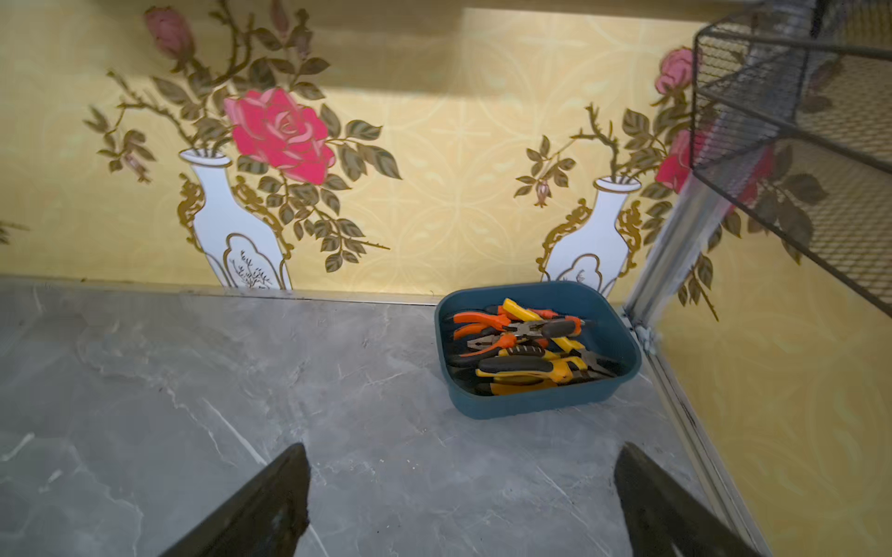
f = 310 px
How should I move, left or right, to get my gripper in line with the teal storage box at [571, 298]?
Right
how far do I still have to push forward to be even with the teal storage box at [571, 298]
~13.8 in
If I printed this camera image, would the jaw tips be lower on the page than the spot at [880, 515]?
No
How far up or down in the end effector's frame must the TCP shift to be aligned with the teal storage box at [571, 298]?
Down by 5.8 in
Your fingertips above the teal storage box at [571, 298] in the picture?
No
